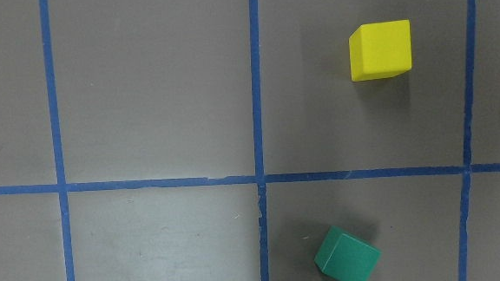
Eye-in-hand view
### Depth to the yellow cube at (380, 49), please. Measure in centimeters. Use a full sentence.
Looking through the camera, the yellow cube at (380, 49) is about 41.3 cm away.

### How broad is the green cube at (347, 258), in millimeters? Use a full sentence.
The green cube at (347, 258) has a width of 62 mm.

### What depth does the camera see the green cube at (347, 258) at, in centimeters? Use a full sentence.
The z-distance from the camera to the green cube at (347, 258) is 44.1 cm.

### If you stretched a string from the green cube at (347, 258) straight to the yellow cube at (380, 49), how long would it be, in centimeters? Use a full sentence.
distance from the green cube at (347, 258) to the yellow cube at (380, 49) is roughly 22.0 cm

